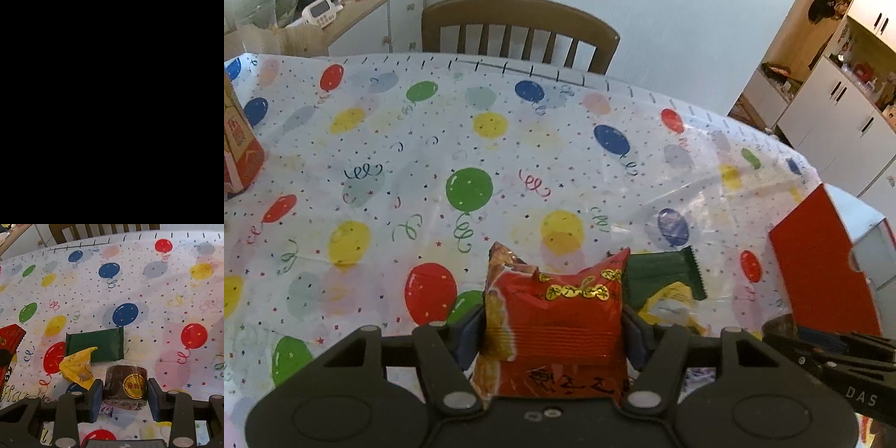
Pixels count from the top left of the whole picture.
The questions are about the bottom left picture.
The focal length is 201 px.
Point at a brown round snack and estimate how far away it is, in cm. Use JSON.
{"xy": [125, 385], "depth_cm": 12.9}
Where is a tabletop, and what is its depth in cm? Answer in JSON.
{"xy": [140, 286], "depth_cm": 32.7}
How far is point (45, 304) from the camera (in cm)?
35.8
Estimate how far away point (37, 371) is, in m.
0.27
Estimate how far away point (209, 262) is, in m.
0.33
